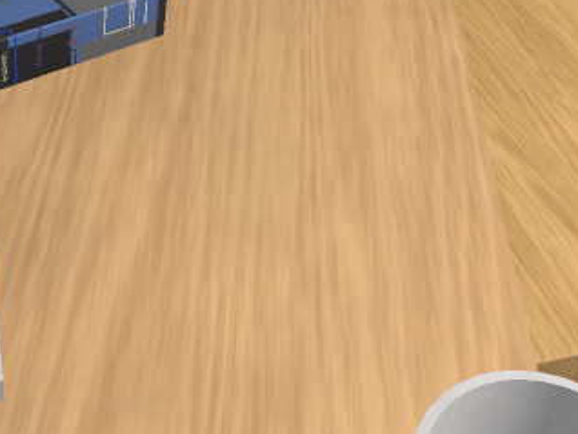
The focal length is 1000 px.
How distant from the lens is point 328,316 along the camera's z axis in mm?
371

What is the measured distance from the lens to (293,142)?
0.440 m

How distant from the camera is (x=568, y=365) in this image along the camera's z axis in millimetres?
384

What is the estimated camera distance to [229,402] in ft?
1.105

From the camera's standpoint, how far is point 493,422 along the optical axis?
0.273 m
